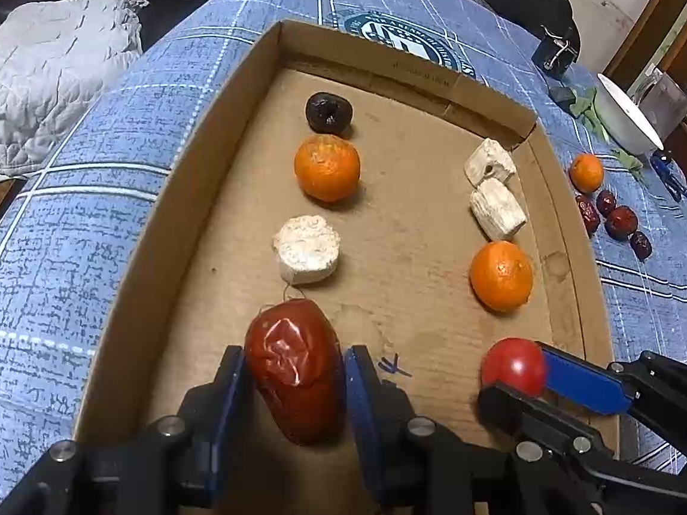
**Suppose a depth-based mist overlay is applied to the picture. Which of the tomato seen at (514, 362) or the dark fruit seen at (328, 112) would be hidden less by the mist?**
the tomato

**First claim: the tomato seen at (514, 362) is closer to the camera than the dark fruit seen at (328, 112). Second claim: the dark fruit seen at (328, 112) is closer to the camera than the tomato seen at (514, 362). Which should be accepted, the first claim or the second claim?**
the first claim

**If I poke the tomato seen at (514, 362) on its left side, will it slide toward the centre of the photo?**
no

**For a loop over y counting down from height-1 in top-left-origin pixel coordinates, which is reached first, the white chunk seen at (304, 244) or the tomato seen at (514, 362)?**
the tomato

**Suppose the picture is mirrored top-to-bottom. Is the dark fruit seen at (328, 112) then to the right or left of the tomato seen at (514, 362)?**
left

